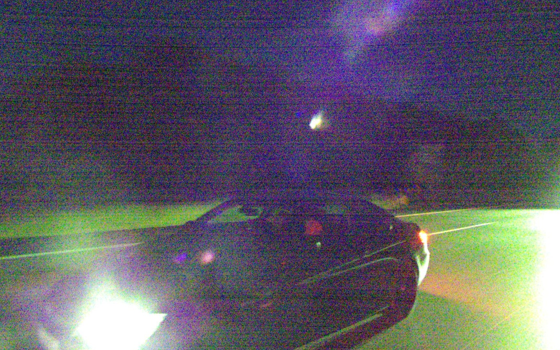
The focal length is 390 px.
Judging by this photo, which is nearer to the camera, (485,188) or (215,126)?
(215,126)

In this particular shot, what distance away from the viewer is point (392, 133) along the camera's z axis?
46.8 meters

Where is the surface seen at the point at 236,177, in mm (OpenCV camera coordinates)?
(-3147, 191, 27572)

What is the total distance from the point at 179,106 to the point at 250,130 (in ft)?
18.4

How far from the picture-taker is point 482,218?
17828 millimetres

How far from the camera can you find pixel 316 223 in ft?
16.8

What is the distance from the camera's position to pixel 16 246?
28.1 feet

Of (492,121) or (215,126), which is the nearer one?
(215,126)

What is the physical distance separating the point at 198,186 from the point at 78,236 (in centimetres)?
1566

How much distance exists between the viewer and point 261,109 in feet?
94.4

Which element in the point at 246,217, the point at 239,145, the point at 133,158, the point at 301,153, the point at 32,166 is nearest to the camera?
the point at 246,217

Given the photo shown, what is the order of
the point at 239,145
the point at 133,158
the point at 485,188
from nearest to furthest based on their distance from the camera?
1. the point at 133,158
2. the point at 239,145
3. the point at 485,188

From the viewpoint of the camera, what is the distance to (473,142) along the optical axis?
68961 mm

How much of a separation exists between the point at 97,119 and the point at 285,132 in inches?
579

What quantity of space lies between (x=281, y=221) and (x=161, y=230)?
7797mm

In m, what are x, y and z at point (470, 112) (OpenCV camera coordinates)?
(33.68, -10.58, 72.81)

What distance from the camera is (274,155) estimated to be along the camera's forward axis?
30401 mm

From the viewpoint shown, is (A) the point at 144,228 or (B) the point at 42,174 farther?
(B) the point at 42,174

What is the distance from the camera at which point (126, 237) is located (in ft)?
34.3

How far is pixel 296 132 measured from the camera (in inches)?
1277

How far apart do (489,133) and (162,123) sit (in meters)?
62.1

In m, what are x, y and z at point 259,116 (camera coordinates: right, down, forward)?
(-1.57, -4.21, 28.87)

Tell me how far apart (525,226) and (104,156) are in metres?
20.6
